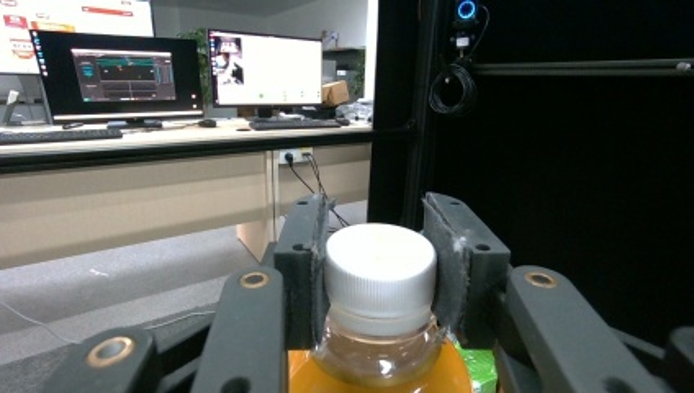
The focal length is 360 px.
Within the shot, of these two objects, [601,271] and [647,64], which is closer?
[647,64]

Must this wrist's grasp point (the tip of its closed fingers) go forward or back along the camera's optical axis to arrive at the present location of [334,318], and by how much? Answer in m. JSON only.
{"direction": "back", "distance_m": 0.025}

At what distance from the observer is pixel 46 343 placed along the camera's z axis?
134.9 centimetres

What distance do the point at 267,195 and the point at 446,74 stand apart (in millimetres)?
972

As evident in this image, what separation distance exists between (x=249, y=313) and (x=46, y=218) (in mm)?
1599

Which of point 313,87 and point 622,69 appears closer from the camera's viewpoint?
point 622,69

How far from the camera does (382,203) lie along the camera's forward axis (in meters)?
1.51

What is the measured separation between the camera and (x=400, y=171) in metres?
1.48

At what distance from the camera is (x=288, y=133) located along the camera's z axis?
1.28 meters

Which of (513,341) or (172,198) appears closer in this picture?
(513,341)

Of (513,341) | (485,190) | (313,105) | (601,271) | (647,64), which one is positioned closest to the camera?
(513,341)

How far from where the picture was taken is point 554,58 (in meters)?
1.04

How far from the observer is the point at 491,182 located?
1.28 m

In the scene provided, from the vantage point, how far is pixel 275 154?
1647 mm

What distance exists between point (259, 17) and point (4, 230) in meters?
4.50

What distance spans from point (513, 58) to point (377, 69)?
18.13 inches

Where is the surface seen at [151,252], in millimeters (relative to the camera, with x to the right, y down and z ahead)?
(-1150, 335, 2080)

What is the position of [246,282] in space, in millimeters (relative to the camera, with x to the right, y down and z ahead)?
(-20, 17, 71)

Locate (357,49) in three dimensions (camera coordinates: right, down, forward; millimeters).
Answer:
(158, -2151, 5223)

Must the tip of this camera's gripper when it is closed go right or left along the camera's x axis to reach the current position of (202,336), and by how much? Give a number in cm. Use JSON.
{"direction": "left", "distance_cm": 3.8}

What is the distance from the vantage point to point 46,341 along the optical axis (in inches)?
53.57

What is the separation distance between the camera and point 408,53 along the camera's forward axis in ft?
4.36

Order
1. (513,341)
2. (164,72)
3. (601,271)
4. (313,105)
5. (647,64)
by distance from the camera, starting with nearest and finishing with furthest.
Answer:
(513,341), (647,64), (601,271), (164,72), (313,105)

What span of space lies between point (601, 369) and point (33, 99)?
15.861 ft

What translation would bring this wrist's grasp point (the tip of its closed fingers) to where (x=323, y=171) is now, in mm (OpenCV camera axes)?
(-130, -135, 1711)

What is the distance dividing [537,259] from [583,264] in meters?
0.14

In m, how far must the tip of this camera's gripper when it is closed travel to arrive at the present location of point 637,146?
1.10
